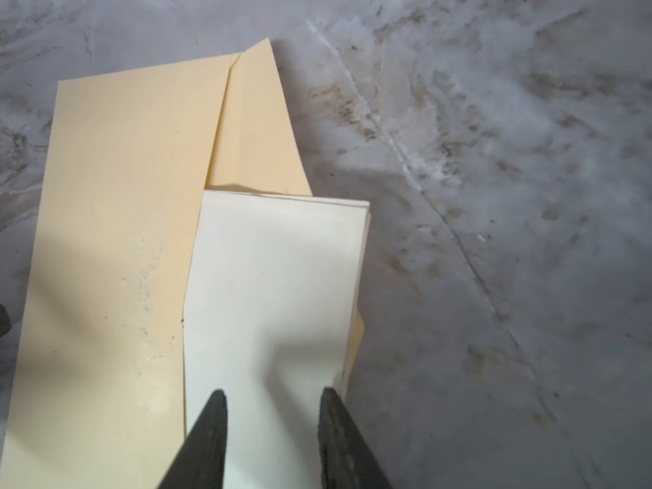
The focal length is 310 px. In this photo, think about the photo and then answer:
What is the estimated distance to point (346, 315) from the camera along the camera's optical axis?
10.4 cm

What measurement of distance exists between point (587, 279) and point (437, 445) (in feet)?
0.234

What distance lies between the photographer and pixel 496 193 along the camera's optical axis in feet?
0.402

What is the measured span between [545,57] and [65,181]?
21.6cm

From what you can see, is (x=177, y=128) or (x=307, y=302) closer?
(x=307, y=302)

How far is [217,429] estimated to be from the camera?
0.077 m

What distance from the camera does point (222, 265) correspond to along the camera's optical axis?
119 mm

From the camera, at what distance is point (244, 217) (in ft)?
0.385

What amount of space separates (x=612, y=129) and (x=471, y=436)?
10.9 cm

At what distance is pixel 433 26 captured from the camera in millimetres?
131

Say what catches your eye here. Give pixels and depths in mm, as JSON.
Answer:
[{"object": "letter", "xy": [270, 291], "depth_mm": 112}, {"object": "top panel", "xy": [117, 243], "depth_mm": 131}]

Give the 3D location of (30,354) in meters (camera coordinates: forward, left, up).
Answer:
(0.131, 0.144, -0.051)

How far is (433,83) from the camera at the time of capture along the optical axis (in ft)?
0.421

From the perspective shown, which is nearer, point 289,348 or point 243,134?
point 289,348

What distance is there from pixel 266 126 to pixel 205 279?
66mm

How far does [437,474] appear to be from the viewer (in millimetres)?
115

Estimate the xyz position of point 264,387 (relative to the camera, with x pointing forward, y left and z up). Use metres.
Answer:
(0.110, 0.023, -0.048)

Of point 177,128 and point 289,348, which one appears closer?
point 289,348
